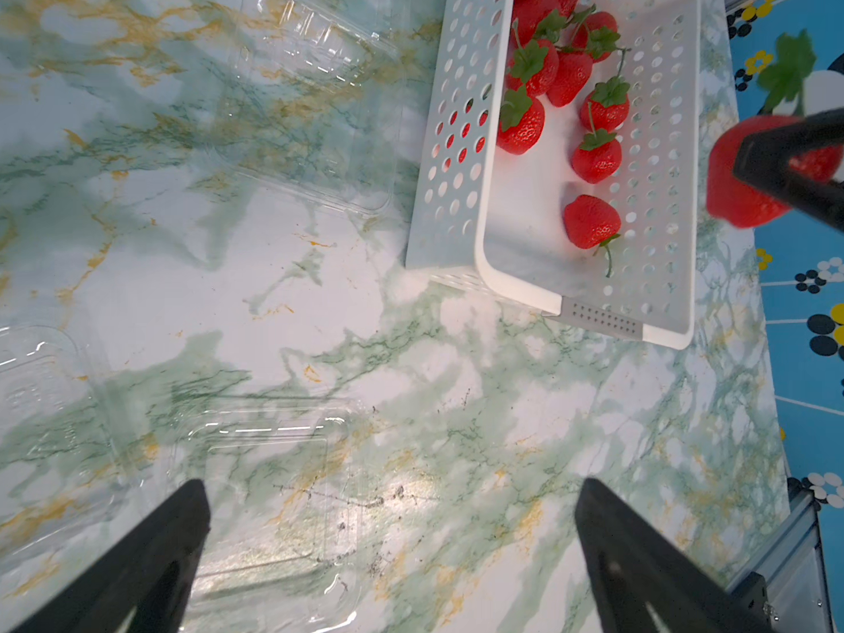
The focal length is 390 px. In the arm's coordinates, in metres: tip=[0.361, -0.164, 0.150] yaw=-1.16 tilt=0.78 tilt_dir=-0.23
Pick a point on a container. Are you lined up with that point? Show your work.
Container: at (307, 121)
Going straight down, the gripper lands at: (260, 410)
Offset right in the image ≈ 0.020 m
Offset up in the image ≈ 0.158 m
Image right, in the arm's axes = (cos(yaw), sin(yaw)) = (cos(-1.16), sin(-1.16)) = (0.399, -0.917)
Image up, in the arm's axes = (-sin(yaw), cos(yaw)) = (0.917, 0.399)
Move = offset right · image right + offset up · image up = 0.020 · (0.399, -0.917) + 0.158 · (0.917, 0.399) = (0.153, 0.045) m
New position = tip + move = (0.361, -0.164) + (0.153, 0.045) = (0.514, -0.119) m
Distance to move = √(0.153² + 0.045²) = 0.159 m
Lined up (within 0.02 m)? 0.159 ≥ 0.02, so no
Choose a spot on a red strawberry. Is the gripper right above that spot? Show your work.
Red strawberry: at (575, 64)
Going straight down, the gripper lands at: (260, 410)
Offset right in the image ≈ 0.228 m
Offset up in the image ≈ 0.241 m
Image right, in the arm's axes = (cos(yaw), sin(yaw)) = (cos(-1.16), sin(-1.16)) = (0.399, -0.917)
Image up, in the arm's axes = (-sin(yaw), cos(yaw)) = (0.917, 0.399)
Move = offset right · image right + offset up · image up = 0.228 · (0.399, -0.917) + 0.241 · (0.917, 0.399) = (0.312, -0.113) m
New position = tip + move = (0.361, -0.164) + (0.312, -0.113) = (0.673, -0.277) m
Distance to move = √(0.312² + (-0.113)²) = 0.332 m
Lined up (within 0.02 m)? 0.332 ≥ 0.02, so no
